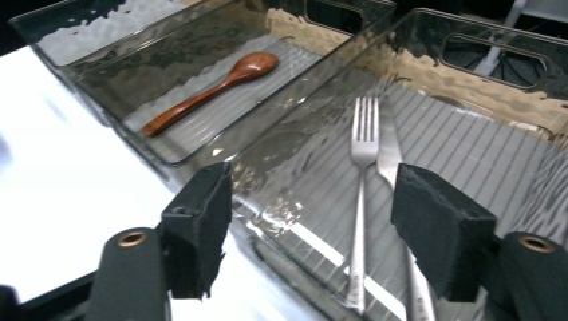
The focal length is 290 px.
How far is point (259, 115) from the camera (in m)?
0.20
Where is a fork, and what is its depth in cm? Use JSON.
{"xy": [362, 201], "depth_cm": 22.5}
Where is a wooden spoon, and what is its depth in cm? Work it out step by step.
Pixel: (216, 90)
Edges: (145, 126), (274, 54)
Apparent size = √((274 - 145)² + (126 - 54)²) = 148 px
Actual size ≈ 16.9 cm
Distance = focal length × actual size / apparent size = 290 × 16.9 / 148 = 33.1 cm
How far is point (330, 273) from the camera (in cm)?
19.6
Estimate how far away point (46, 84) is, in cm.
38.3
